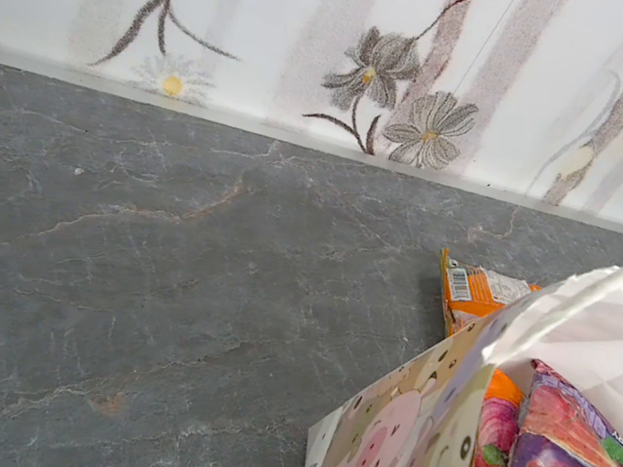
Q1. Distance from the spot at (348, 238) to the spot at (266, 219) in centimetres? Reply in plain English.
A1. The spot at (348, 238) lies at a distance from the spot at (266, 219) of about 8cm.

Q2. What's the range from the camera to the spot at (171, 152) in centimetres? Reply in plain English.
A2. The scene depth at the spot at (171, 152) is 50cm.

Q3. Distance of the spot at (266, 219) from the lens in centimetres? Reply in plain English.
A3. The spot at (266, 219) lies at roughly 50cm from the camera.

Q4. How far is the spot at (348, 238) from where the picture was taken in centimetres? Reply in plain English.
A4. Seen from the camera, the spot at (348, 238) lies at a depth of 52cm.

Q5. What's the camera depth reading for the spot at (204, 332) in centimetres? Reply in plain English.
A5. The scene depth at the spot at (204, 332) is 41cm.

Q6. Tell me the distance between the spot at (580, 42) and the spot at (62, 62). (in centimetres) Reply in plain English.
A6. The actual distance between the spot at (580, 42) and the spot at (62, 62) is close to 52cm.

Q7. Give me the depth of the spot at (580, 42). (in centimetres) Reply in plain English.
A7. The spot at (580, 42) is at a depth of 56cm.

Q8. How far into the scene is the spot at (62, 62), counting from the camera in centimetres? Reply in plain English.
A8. The image puts the spot at (62, 62) at a depth of 53cm.

